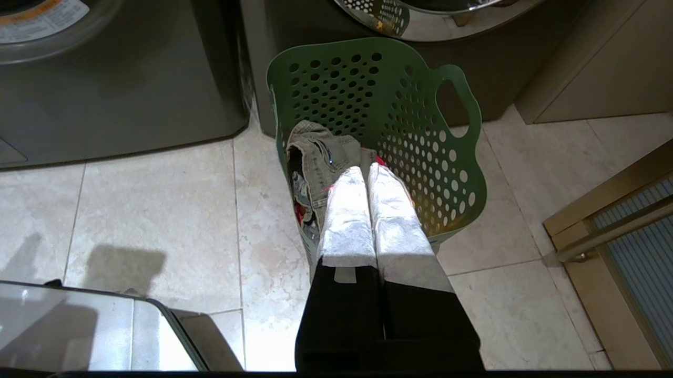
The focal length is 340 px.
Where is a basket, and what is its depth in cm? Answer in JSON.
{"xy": [421, 132], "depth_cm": 63.5}
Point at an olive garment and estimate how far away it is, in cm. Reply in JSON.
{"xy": [315, 152], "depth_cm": 57.9}
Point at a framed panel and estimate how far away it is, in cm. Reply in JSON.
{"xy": [620, 230], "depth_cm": 56.8}
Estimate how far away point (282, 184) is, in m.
0.828
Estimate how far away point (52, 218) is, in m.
0.731
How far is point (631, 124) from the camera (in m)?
1.023
